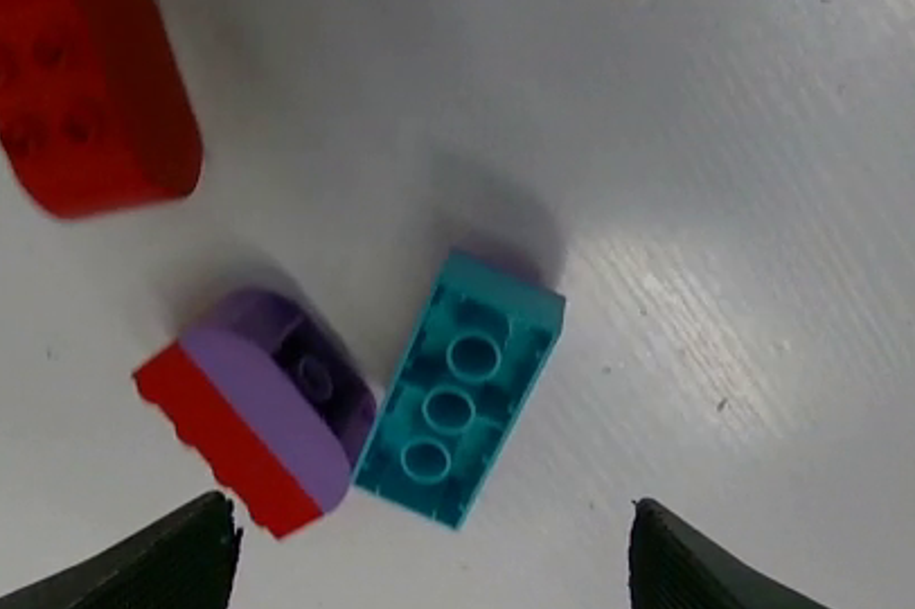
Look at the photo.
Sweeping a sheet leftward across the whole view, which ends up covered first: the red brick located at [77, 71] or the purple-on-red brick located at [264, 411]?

the purple-on-red brick

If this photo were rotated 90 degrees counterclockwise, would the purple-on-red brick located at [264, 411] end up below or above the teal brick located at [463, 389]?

below

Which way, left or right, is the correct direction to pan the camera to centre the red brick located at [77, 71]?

left

